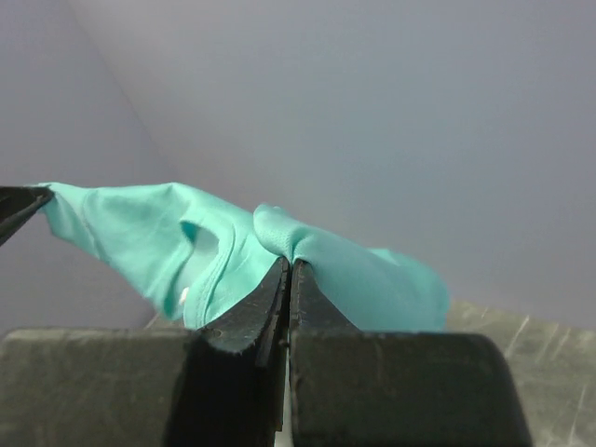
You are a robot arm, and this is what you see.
So how far away from us is the surface at column 505, row 144 in this picture (m)? Digits only.
0.478

How far back from the lens is the surface at column 459, row 155 (m)? Digits only.
0.520

Is the surface at column 461, row 197 more in the foreground than the surface at column 111, row 110?
yep

So how far away from us is the surface at column 258, row 300 in this picture (m)? Digits only.
0.096

Judging from the image, how far is the surface at column 342, row 20 from the surface at column 459, row 155 (m)? Digits only.
0.246

What's the range from the camera to the surface at column 342, row 20 (m)? Digits only.
0.470

i need the depth for the surface at column 481, row 327
Give it in m. Digits only.
0.678

Now find how far the surface at column 111, row 110 is from the surface at column 505, row 144. Give it in m. Digits only.
0.767

